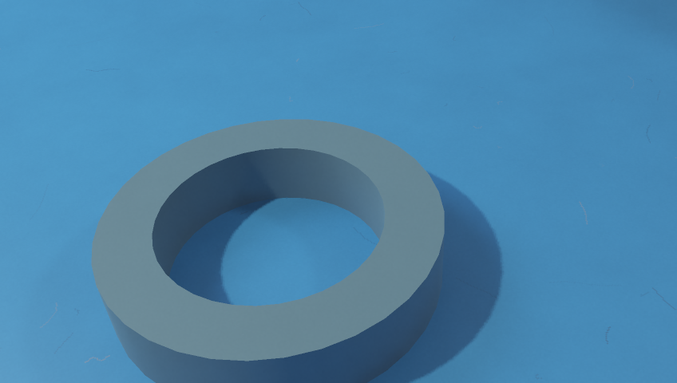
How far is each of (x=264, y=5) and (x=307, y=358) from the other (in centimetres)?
27.2

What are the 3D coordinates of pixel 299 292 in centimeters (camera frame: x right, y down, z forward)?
(-1.3, 3.4, 23.6)

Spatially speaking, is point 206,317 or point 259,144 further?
point 259,144

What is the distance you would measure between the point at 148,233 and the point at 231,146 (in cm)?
5.1

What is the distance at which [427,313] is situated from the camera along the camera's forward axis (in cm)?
21.7

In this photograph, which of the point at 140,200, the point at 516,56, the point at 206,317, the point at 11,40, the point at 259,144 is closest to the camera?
the point at 206,317

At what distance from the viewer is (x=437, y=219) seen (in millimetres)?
224

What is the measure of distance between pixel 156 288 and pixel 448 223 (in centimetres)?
10.8

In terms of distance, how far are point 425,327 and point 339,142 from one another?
0.077 m

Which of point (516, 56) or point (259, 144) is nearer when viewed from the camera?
point (259, 144)

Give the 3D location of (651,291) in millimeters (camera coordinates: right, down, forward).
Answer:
(101, 32, 227)

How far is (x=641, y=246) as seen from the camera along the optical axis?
0.242m

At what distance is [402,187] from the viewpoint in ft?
0.779

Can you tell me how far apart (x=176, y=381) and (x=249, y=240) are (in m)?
0.068

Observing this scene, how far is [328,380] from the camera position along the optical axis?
0.197m

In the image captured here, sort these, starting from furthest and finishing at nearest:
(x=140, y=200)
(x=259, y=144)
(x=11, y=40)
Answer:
1. (x=11, y=40)
2. (x=259, y=144)
3. (x=140, y=200)

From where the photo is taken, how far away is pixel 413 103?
32.0 centimetres

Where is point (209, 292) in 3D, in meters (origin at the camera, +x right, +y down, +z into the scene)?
(-0.044, 0.034, 0.238)

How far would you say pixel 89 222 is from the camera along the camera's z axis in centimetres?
27.0

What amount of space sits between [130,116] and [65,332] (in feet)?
0.416

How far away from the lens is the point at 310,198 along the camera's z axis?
27.2 centimetres

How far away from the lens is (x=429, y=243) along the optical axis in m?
0.216
